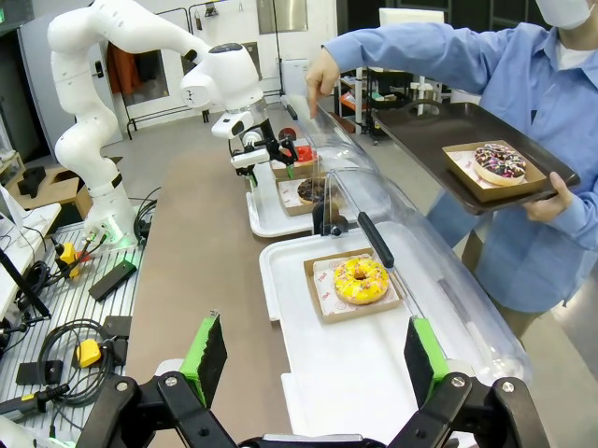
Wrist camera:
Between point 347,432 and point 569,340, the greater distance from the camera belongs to point 569,340.
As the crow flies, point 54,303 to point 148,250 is 0.40 m.
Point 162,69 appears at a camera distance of 3.52 m.
